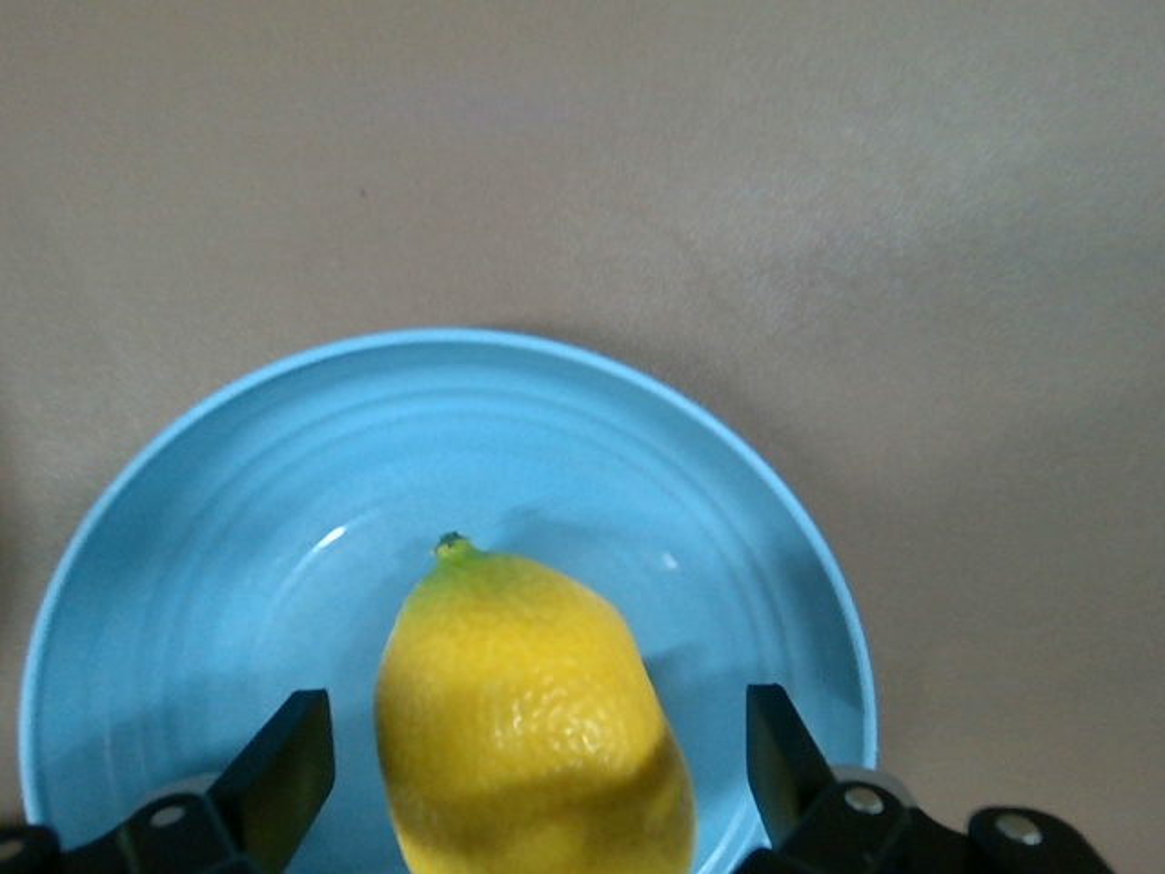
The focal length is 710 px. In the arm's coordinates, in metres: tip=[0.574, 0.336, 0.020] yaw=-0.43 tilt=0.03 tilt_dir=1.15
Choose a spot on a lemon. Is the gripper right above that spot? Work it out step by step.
Lemon: at (526, 727)
Going straight down, the gripper lands at: (540, 696)
Offset right in the image: about 0.001 m
Offset up in the image: about 0.015 m, ignoring height (the point only appears below the landing spot because of the viewpoint)
Image right, in the arm's axes = (cos(yaw), sin(yaw)) = (cos(-0.43), sin(-0.43)) = (0.909, -0.417)
Image up, in the arm's axes = (-sin(yaw), cos(yaw)) = (0.417, 0.909)
Move = offset right * image right + offset up * image up = 0.001 * (0.909, -0.417) + 0.015 * (0.417, 0.909) = (0.007, 0.013) m
Target = tip + move = (0.574, 0.336) + (0.007, 0.013) = (0.581, 0.349) m
Distance to move = sqrt(0.007^2 + 0.013^2) = 0.015 m
Lined up (within 0.02 m)? 0.015 < 0.02, so yes
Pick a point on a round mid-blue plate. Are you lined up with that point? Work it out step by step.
Round mid-blue plate: at (182, 547)
Going straight down, the gripper lands at: (540, 696)
Offset right in the image: about -0.080 m
Offset up in the image: about 0.037 m
Image right, in the arm's axes = (cos(yaw), sin(yaw)) = (cos(-0.43), sin(-0.43)) = (0.909, -0.417)
Image up, in the arm's axes = (-sin(yaw), cos(yaw)) = (0.417, 0.909)
Move = offset right * image right + offset up * image up = -0.080 * (0.909, -0.417) + 0.037 * (0.417, 0.909) = (-0.057, 0.067) m
Target = tip + move = (0.574, 0.336) + (-0.057, 0.067) = (0.517, 0.403) m
Distance to move = sqrt((-0.057)^2 + 0.067^2) = 0.088 m
Lined up (within 0.02 m)? 0.088 >= 0.02, so no
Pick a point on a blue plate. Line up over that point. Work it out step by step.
Blue plate: at (219, 547)
Going straight down, the gripper lands at: (540, 696)
Offset right in the image: about -0.073 m
Offset up in the image: about 0.036 m
Image right, in the arm's axes = (cos(yaw), sin(yaw)) = (cos(-0.43), sin(-0.43)) = (0.909, -0.417)
Image up, in the arm's axes = (-sin(yaw), cos(yaw)) = (0.417, 0.909)
Move = offset right * image right + offset up * image up = -0.073 * (0.909, -0.417) + 0.036 * (0.417, 0.909) = (-0.051, 0.063) m
Target = tip + move = (0.574, 0.336) + (-0.051, 0.063) = (0.523, 0.399) m
Distance to move = sqrt((-0.051)^2 + 0.063^2) = 0.081 m
Already lined up (within 0.02 m)? 0.081 >= 0.02, so no
